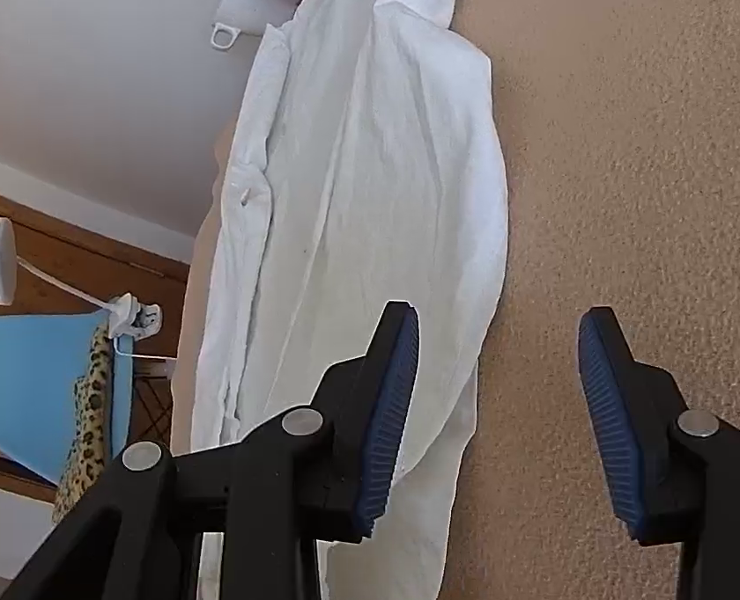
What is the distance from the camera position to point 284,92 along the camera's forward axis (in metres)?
0.48

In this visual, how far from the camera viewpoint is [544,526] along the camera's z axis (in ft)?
0.50

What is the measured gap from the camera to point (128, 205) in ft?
5.42

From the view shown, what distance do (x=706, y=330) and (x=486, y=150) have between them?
0.10m

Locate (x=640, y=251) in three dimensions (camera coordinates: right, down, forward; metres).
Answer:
(0.076, -0.012, 0.140)

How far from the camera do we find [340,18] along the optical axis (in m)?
0.39

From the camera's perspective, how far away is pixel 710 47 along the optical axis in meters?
0.12

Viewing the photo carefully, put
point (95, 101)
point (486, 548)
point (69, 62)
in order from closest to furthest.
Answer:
1. point (486, 548)
2. point (69, 62)
3. point (95, 101)

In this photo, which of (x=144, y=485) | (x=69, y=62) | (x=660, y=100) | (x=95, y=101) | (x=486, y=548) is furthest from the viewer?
(x=95, y=101)

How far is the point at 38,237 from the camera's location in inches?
60.80

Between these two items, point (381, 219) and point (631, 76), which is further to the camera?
point (381, 219)

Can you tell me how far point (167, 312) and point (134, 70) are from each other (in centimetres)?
97.7

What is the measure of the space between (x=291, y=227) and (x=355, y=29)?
0.493ft

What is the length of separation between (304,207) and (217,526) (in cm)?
29.2

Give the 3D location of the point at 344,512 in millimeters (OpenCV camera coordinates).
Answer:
(-5, 32, 78)

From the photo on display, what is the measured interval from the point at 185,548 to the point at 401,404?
1.97 inches

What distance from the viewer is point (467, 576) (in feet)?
0.58

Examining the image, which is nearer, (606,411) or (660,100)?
(606,411)

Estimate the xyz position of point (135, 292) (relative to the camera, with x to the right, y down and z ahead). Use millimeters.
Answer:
(-780, 10, 1687)

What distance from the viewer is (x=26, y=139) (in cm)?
126.8

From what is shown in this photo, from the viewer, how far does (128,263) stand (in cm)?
170.8

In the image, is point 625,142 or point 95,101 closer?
point 625,142

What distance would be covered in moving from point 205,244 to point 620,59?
56.2 cm
